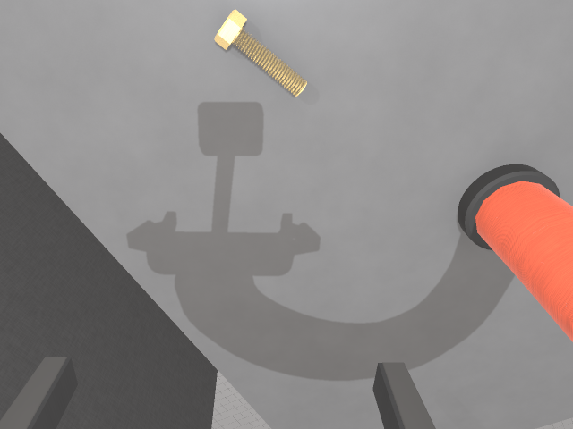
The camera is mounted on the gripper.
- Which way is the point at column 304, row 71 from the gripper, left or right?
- Right
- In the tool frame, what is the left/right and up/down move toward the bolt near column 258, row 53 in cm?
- 0.9 centimetres right and 7.5 centimetres up
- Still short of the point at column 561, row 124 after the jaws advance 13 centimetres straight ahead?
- Yep
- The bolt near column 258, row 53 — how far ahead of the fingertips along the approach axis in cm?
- 25.4 centimetres
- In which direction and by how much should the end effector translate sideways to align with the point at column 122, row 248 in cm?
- 13.9 centimetres left
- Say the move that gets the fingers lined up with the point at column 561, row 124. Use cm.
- 28.9 centimetres right and 1.2 centimetres up
